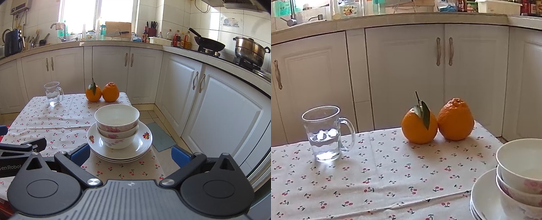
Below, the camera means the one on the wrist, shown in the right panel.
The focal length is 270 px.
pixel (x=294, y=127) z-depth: 125.5 cm
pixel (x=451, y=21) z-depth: 123.8 cm
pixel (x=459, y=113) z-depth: 56.7 cm
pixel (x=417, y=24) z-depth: 124.0 cm
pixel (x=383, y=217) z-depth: 36.6 cm
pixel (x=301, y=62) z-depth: 117.2 cm
